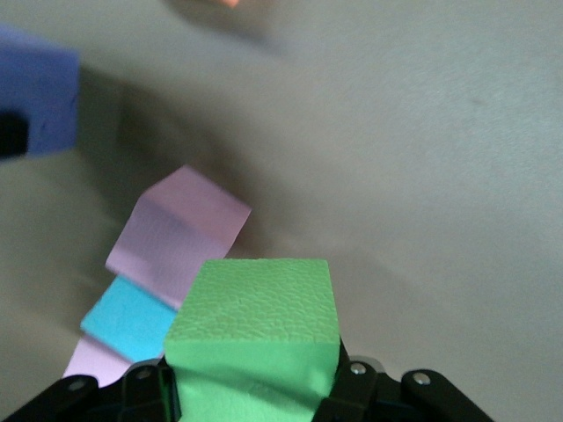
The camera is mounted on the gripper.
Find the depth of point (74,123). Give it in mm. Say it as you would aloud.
Two hundred forty-seven millimetres

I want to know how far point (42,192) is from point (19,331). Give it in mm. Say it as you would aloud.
One hundred sixty-six millimetres

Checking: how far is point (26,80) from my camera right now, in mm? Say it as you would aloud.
One hundred eighty-seven millimetres

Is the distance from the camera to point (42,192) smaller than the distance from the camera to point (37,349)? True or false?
True

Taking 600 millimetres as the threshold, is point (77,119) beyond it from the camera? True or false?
False

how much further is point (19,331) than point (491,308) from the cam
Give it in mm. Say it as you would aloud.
Seventy-seven millimetres

